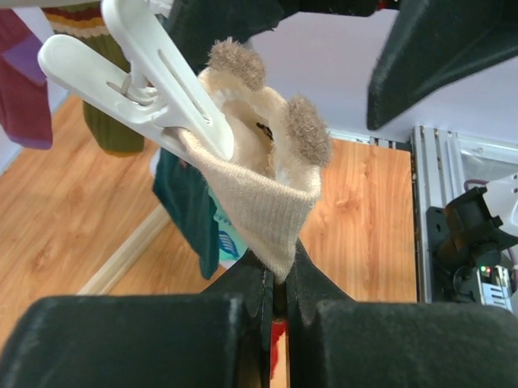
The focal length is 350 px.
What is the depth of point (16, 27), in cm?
34.5
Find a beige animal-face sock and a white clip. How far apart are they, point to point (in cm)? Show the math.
Beige animal-face sock: pixel (265, 183), depth ~ 8.2 cm
White clip: pixel (155, 109), depth ~ 9.1 cm
Difference across the image ~ 3.5 cm
Depth difference = 9.1 - 8.2 = 0.9 cm
Distance = sqrt(difference across the image**2 + depth difference**2) = sqrt(3.5**2 + 0.9**2) = 3.6 cm
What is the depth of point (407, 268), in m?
0.54
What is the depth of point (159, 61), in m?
0.08
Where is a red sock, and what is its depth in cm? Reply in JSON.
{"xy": [0, 44], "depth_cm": 35.0}
